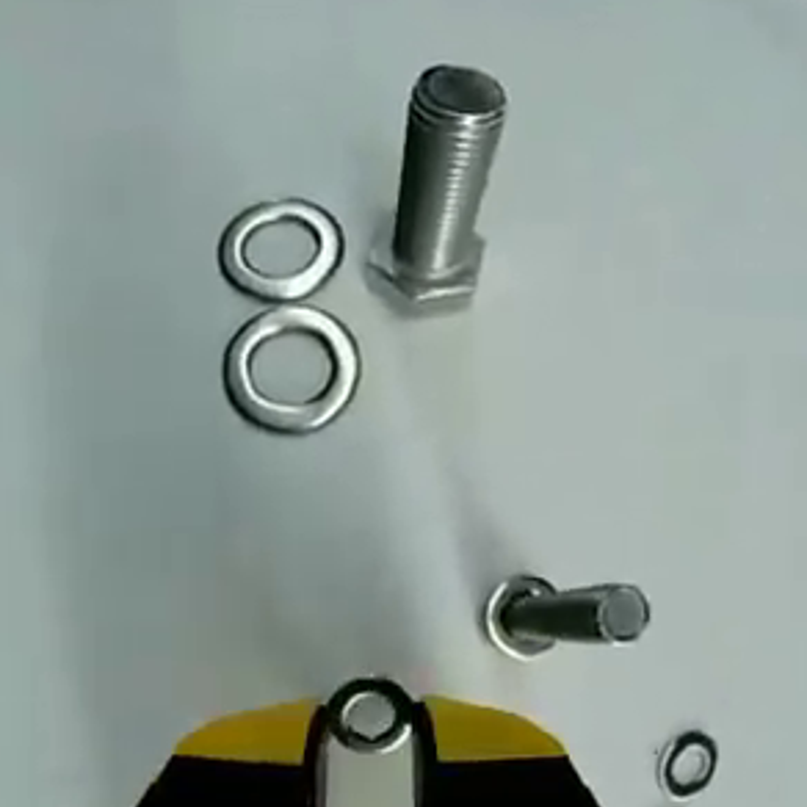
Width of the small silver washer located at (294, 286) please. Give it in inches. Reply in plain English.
About 1.4 inches, judging by the image.
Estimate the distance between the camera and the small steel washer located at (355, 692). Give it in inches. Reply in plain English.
The camera is 4.9 inches from the small steel washer located at (355, 692).
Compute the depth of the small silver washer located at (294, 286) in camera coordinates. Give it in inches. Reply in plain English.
6.2 inches or so.
